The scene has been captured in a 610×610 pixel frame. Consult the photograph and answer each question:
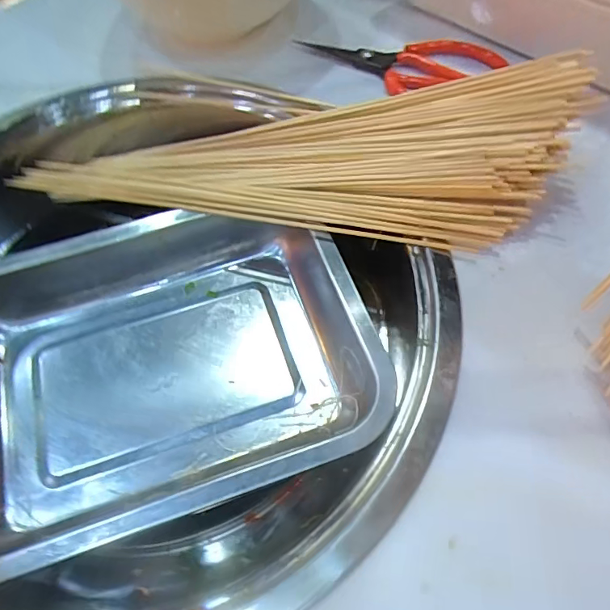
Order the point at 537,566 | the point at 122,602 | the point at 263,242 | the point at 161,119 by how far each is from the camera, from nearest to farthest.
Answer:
the point at 537,566, the point at 122,602, the point at 263,242, the point at 161,119

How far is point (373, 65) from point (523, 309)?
0.233 metres

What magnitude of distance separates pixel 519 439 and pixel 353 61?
311 mm

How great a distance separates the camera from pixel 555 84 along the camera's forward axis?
0.932 ft

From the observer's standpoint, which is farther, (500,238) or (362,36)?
(362,36)

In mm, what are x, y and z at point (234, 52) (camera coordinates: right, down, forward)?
(-57, -204, 378)

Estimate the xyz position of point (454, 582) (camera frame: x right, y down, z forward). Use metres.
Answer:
(0.067, 0.124, 0.209)

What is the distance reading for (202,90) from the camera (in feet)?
1.215

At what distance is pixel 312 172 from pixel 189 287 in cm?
12.0

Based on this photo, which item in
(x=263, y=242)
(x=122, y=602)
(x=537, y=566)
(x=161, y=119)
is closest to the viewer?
(x=537, y=566)

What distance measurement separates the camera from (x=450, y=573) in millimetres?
211

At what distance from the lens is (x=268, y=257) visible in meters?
0.346

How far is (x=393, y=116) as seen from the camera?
0.318 m

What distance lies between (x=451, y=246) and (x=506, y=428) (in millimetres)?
114

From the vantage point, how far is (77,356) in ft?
1.033

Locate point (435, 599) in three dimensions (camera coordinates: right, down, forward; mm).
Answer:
(58, 131, 206)

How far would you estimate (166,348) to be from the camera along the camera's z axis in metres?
0.320

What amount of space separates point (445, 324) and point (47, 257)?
0.257 meters

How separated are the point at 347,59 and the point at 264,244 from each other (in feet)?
0.571

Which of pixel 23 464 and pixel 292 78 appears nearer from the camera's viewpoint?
pixel 23 464

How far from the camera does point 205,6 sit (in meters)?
0.331

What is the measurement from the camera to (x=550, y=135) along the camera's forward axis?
0.922ft
